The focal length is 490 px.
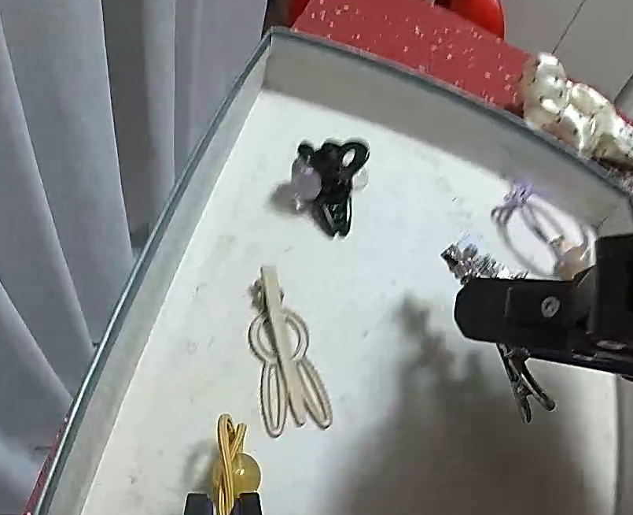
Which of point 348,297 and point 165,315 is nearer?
point 165,315

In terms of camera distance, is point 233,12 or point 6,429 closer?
point 6,429

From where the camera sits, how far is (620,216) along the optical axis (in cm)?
24.0

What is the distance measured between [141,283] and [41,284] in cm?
31.8

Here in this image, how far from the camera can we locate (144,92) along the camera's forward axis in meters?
0.541

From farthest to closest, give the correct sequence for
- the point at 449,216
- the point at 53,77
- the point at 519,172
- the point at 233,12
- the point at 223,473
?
1. the point at 233,12
2. the point at 53,77
3. the point at 519,172
4. the point at 449,216
5. the point at 223,473

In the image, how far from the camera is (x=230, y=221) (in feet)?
0.608

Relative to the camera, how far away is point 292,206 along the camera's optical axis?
0.197 meters

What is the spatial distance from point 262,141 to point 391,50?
15.8 cm

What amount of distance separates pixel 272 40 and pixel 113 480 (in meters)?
0.203

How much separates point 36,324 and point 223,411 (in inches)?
14.06

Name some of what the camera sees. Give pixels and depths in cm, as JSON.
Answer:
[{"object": "white shallow tray", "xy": [134, 310], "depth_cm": 13.1}, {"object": "purple bead", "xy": [305, 183], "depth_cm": 18.7}, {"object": "cream hair clip", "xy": [287, 357], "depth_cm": 15.7}]

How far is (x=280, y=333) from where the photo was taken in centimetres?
16.2

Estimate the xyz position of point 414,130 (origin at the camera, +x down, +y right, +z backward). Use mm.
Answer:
(-67, 52, -246)

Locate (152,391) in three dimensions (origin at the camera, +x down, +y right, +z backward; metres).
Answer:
(0.041, -0.051, -0.140)

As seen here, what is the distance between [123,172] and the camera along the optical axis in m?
0.660

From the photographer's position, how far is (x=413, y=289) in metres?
0.188

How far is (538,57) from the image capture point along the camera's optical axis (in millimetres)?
267
